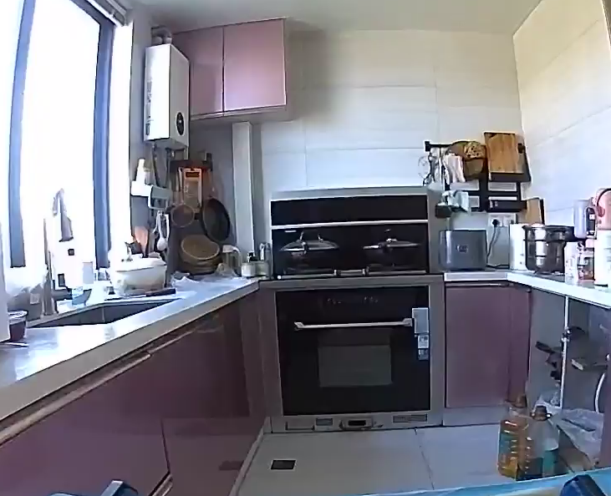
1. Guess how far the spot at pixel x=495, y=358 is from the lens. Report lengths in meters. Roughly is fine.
2.41 m.
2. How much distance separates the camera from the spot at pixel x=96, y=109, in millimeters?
2353 mm.
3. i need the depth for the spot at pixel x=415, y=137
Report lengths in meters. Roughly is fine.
3.01 m.
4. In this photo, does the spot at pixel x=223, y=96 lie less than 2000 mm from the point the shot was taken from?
No.
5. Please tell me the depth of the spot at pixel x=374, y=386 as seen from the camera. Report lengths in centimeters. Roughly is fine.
248 cm.
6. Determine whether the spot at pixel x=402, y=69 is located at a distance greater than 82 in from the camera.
Yes.
